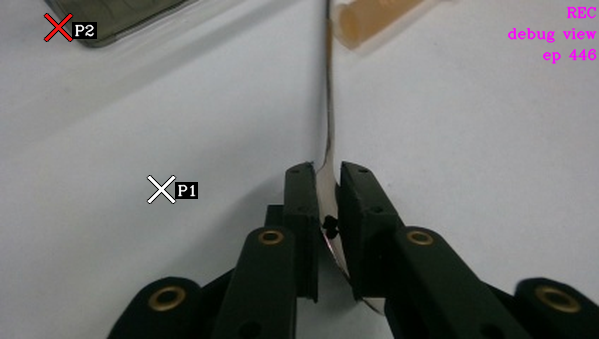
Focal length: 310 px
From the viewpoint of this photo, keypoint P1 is 120 millimetres away.
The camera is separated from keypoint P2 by 147 millimetres.
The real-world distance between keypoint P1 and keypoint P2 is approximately 102 millimetres.
